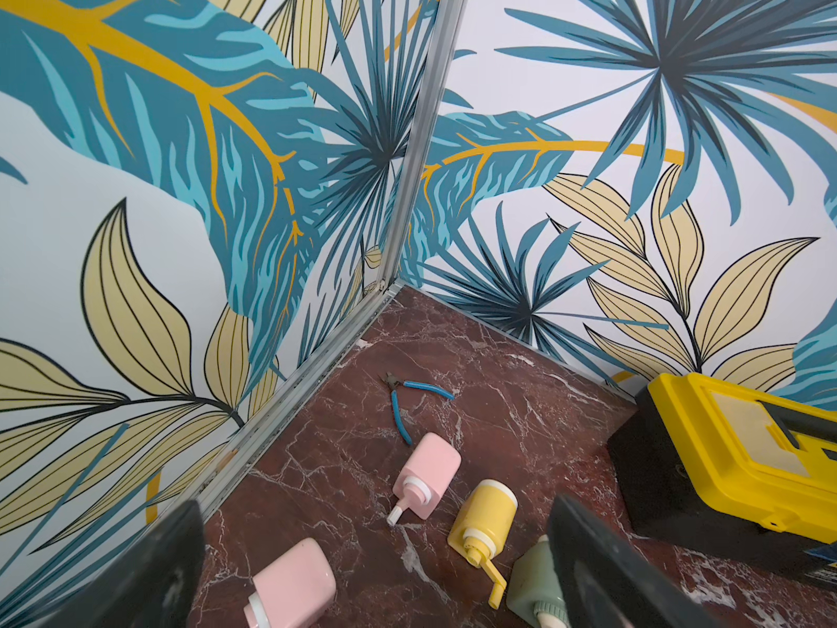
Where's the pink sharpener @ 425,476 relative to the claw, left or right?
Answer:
Right, judging by the image.
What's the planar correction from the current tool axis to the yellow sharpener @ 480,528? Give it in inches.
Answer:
Move 4.4 inches right and 11.1 inches down.
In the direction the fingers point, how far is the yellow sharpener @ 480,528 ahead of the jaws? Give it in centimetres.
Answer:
The yellow sharpener @ 480,528 is 17.9 centimetres ahead.
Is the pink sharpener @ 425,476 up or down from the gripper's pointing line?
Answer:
You'd move down.
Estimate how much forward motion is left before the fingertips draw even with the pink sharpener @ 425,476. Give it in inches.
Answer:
About 8.9 inches.
